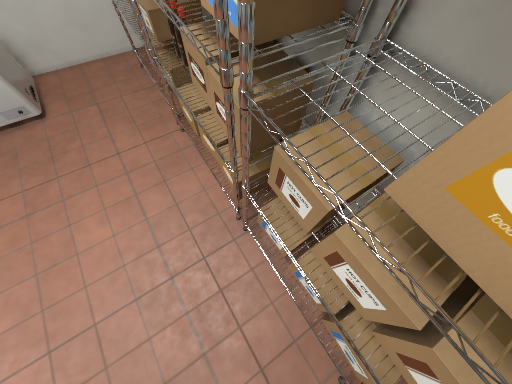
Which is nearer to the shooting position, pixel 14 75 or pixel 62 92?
pixel 14 75

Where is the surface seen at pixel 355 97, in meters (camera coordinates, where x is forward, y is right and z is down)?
(0.703, 0.346, -0.329)

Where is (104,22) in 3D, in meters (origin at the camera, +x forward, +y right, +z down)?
(1.807, -1.354, -1.515)

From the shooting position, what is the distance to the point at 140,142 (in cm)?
153.4

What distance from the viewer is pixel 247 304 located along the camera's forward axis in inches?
42.38

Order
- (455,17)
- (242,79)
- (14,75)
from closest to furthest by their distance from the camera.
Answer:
(242,79) < (455,17) < (14,75)

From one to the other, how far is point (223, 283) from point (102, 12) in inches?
96.30

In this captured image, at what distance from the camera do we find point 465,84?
1.506 ft

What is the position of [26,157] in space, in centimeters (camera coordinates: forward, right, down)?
(142.6, -161.8, -24.3)

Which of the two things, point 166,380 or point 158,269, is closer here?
point 166,380

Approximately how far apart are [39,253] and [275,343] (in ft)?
4.553

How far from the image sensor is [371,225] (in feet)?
1.613

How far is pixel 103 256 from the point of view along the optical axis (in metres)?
1.151

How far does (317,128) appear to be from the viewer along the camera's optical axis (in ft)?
2.069

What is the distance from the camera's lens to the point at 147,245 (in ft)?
3.907

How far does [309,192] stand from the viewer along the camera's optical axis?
0.544m

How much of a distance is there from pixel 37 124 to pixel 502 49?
248.0cm

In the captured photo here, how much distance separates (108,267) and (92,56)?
2043 mm

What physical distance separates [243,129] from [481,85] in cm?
52.9

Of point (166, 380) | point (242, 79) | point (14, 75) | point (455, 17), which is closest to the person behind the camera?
point (242, 79)

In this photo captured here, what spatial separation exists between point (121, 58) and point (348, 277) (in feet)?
8.678

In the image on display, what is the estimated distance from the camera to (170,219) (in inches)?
49.99
